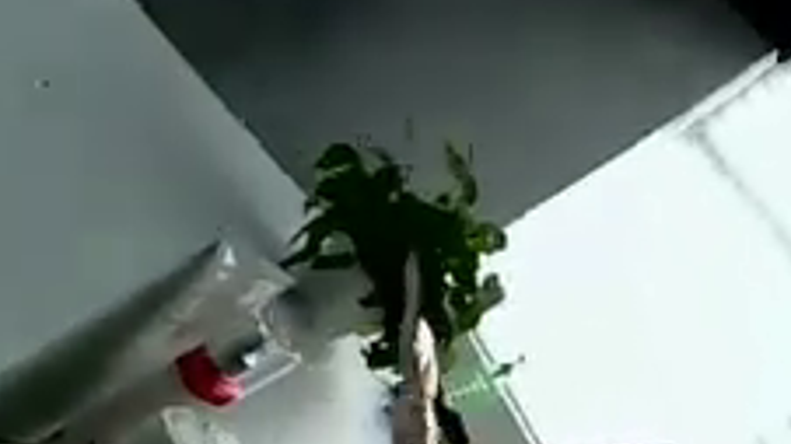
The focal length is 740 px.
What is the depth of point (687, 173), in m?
2.62
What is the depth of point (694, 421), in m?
2.22
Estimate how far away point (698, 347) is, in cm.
232.4
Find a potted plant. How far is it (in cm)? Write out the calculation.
Position in the image: (369, 225)
Endpoints: (288, 256), (481, 262)
Size in the image = √((481 − 288)² + (262 − 256)²) = 193 px
Physical size ≈ 29.2 cm
Depth = focal length × physical size / size in the image = 740 × 29.2 / 193 = 112.0 cm
